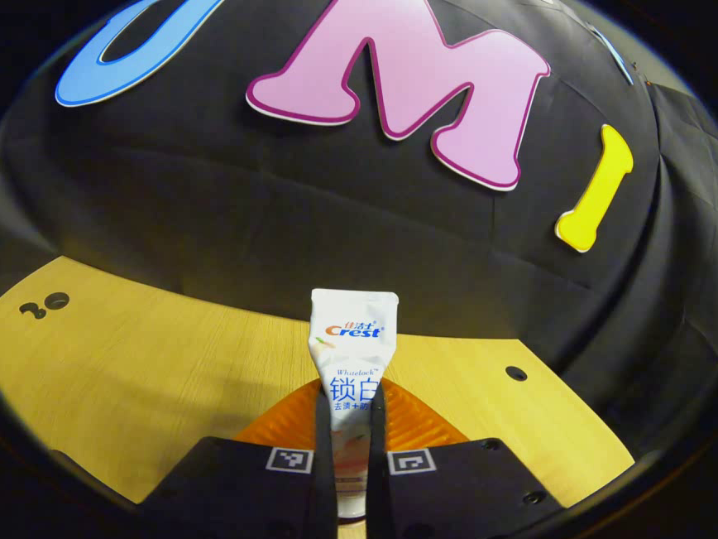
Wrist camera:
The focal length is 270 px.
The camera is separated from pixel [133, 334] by 25.3 cm.
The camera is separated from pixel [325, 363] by 12.4 cm.
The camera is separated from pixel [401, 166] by 28.1 cm.
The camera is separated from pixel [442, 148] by 26.9 cm.
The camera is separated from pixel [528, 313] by 49.1 cm.
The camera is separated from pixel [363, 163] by 27.4 cm.
